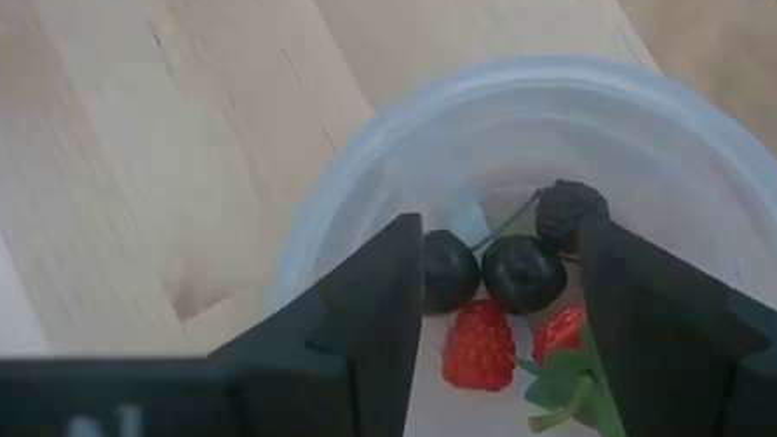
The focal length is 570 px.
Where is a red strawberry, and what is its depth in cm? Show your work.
Location: (479, 354)
Edge pixels: (479, 300), (479, 389)
Span in the image = 389 - 300 = 89 px
True span ≈ 2.4 cm
Distance from the camera = focal length * true span / span in the image = 570 * 2.4 / 89 = 15.4 cm
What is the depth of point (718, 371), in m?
0.061
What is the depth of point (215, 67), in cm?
20.5
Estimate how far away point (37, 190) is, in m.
0.205
